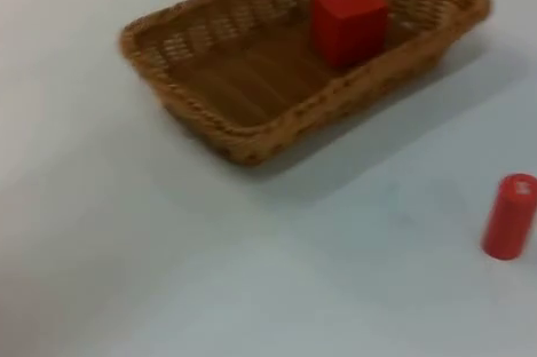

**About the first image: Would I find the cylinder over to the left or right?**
right

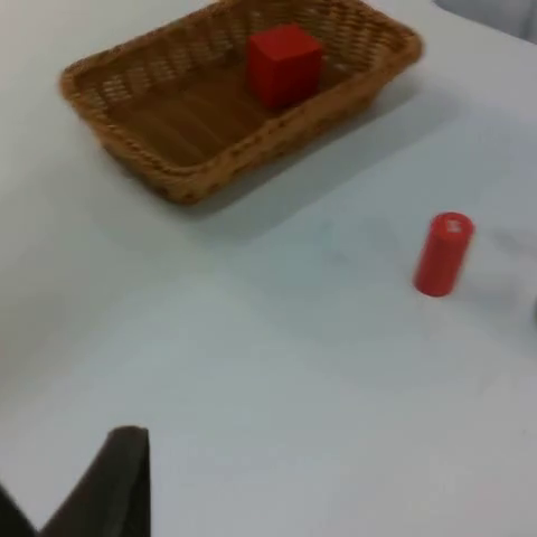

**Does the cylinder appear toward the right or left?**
right

